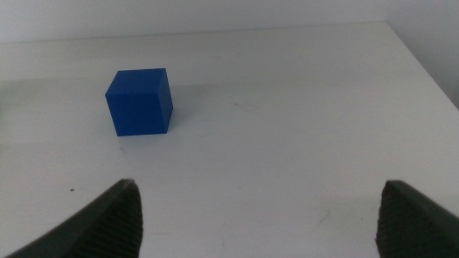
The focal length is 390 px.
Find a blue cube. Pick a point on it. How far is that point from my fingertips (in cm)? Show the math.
Where the fingertips would meet: pixel (262, 205), depth ≈ 11.9 cm
Blue cube: pixel (138, 93), depth ≈ 38.3 cm
Ahead = object depth - fingertip depth = 38.3 - 11.9 = 26.4 cm
Right of the fingertips ≈ -10.5 cm
Down from the fingertips ≈ -3.8 cm
Distance = √(ahead² + right² + down²) = √(26.4² + (-10.5)² + (-3.8)²) = 28.7 cm
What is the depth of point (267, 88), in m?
0.476
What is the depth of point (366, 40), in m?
0.583
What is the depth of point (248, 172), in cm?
35.2
